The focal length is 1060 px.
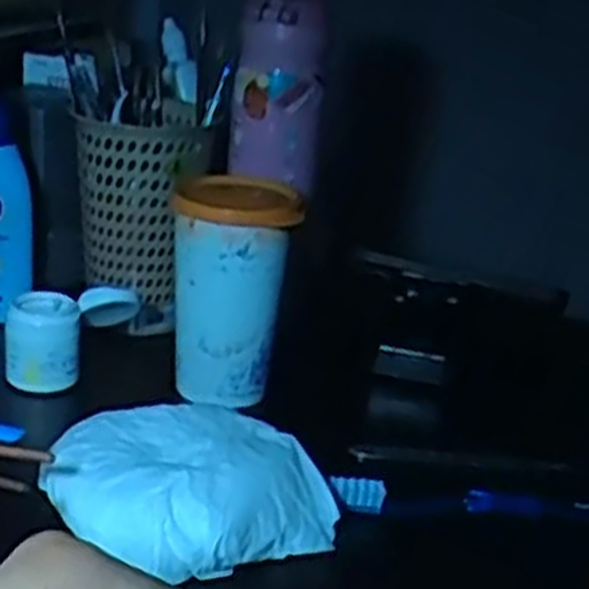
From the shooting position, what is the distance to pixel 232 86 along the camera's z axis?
0.707 m

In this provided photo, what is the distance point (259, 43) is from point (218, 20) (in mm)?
30

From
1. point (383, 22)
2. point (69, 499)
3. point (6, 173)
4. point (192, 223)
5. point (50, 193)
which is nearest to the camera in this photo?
point (69, 499)

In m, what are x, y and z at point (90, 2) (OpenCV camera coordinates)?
(-0.224, -0.317, 1.180)

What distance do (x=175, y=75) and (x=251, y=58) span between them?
0.128 metres

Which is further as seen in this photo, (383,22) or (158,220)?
(383,22)

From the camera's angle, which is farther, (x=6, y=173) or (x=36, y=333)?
(x=6, y=173)

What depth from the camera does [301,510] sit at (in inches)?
19.36

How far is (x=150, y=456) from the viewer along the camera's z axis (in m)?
0.493

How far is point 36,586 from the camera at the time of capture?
0.766 ft

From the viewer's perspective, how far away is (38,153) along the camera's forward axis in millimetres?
741

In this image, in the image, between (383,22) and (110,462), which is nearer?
(110,462)

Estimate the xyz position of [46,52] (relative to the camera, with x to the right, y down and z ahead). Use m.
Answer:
(-0.180, -0.174, 0.776)

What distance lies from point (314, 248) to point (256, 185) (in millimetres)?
144

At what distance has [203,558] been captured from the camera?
0.456 m

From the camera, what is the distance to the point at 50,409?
63.0cm

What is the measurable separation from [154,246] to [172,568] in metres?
0.290

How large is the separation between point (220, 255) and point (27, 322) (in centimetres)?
12.4

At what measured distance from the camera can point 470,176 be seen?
3.870 feet

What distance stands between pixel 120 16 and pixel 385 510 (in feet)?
2.570

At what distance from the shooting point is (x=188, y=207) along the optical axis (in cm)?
58.6

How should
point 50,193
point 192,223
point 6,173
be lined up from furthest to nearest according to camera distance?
point 50,193, point 6,173, point 192,223

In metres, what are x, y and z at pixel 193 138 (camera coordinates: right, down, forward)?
(-0.065, -0.099, 0.688)
